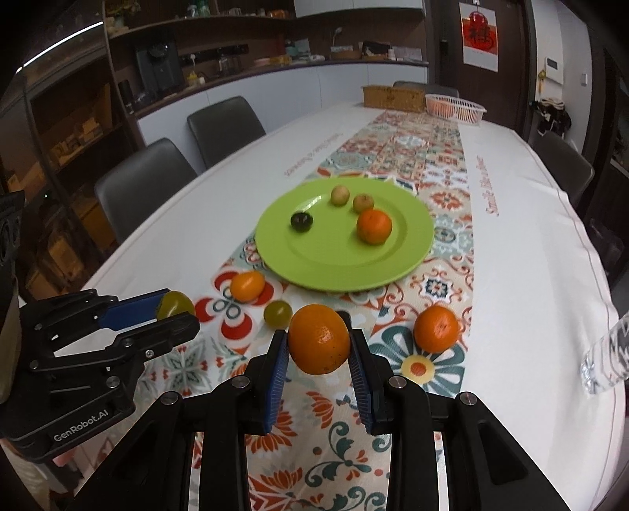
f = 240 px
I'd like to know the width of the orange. roughly 2.8 cm
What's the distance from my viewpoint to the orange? roughly 10.5 cm
